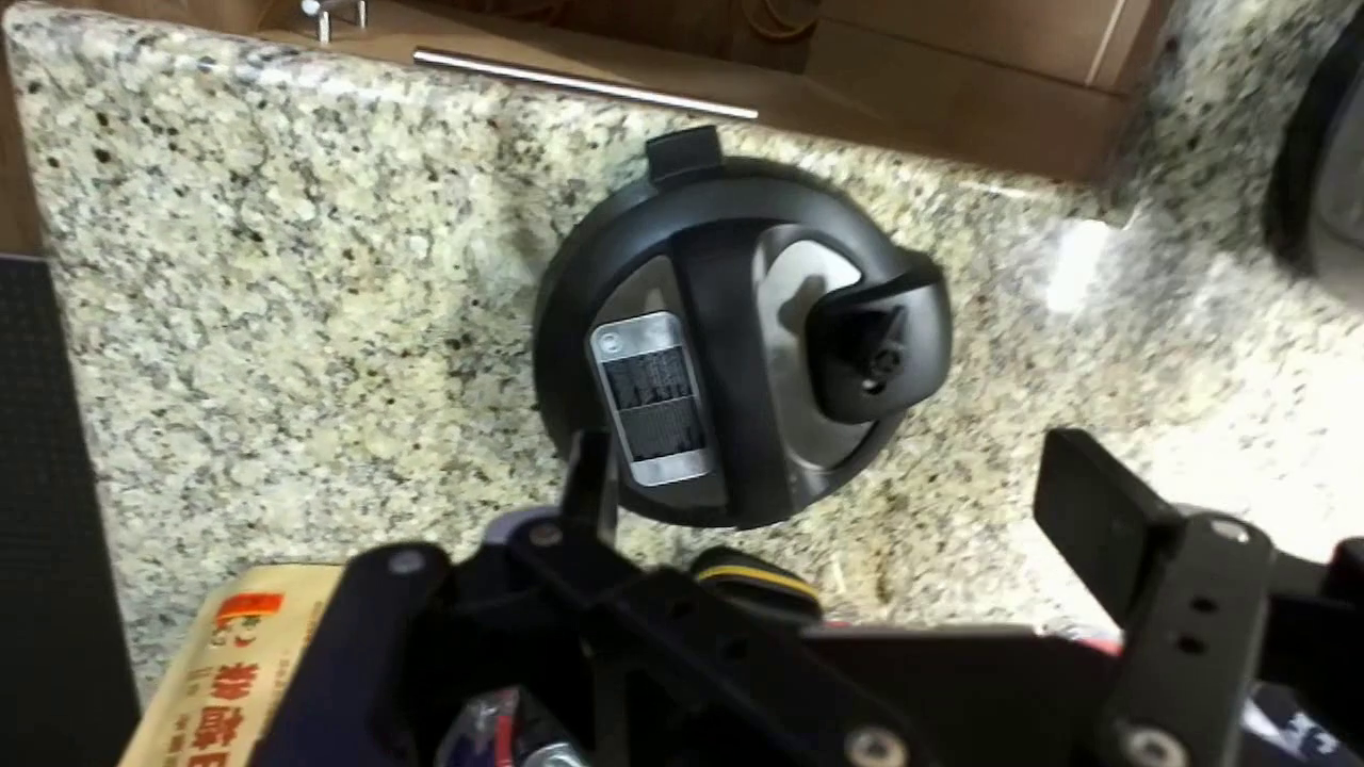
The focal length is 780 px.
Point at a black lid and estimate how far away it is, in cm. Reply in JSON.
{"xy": [747, 372], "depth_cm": 36.5}
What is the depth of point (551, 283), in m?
0.402
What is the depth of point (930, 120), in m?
0.748
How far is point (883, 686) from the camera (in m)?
0.088
